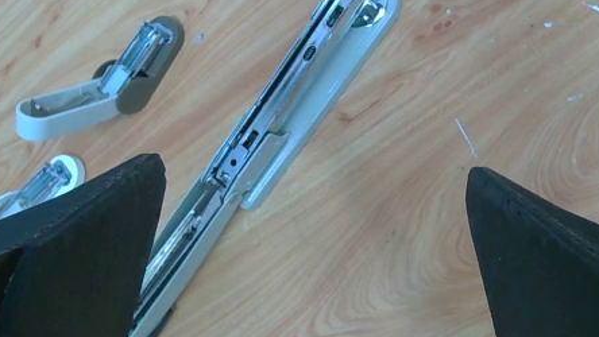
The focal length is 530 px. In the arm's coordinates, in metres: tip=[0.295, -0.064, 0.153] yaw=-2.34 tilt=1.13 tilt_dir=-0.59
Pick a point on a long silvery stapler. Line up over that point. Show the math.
Long silvery stapler: pixel (352, 18)
Spot straight below the gripper: (407, 201)
Offset right in the picture: about -0.025 m
Offset up in the picture: about 0.097 m
Picture right, in the arm's axes = (cos(yaw), sin(yaw)) = (cos(-2.34), sin(-2.34)) = (-0.696, -0.718)
Picture up, in the arm's axes = (-sin(yaw), cos(yaw)) = (0.718, -0.696)
Move = offset right * picture right + offset up * picture up = -0.025 * (-0.696, -0.718) + 0.097 * (0.718, -0.696) = (0.087, -0.050) m
Goal = tip + move = (0.295, -0.064) + (0.087, -0.050) = (0.382, -0.114) m
Length of the move = sqrt(0.087^2 + (-0.050)^2) = 0.100 m
Lined up before the move (within 0.02 m)? 0.100 >= 0.02, so no
